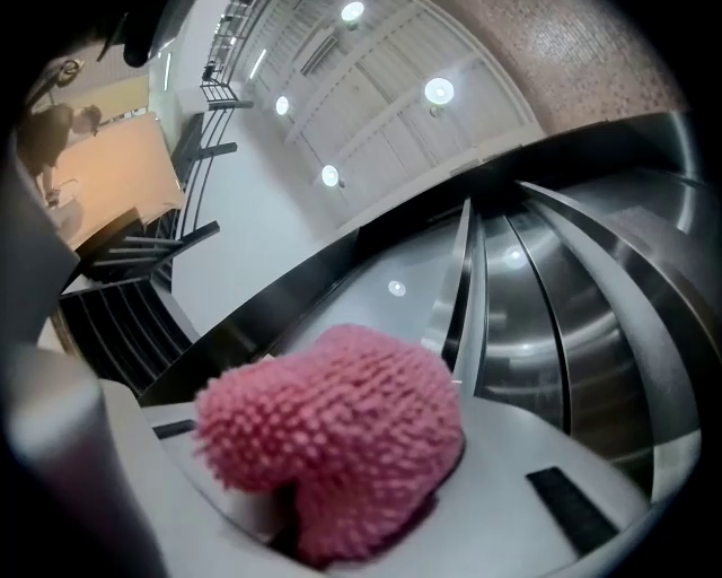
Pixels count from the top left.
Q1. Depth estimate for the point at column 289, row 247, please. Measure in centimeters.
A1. 399.8 centimeters.

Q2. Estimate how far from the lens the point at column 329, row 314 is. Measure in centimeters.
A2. 63.3 centimeters.

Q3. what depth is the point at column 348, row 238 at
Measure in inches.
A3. 47.0 inches.

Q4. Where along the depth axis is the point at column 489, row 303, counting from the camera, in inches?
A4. 9.2 inches.

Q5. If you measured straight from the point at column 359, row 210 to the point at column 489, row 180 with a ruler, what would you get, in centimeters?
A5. 429.8 centimeters.

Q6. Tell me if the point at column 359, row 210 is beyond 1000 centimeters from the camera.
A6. No.

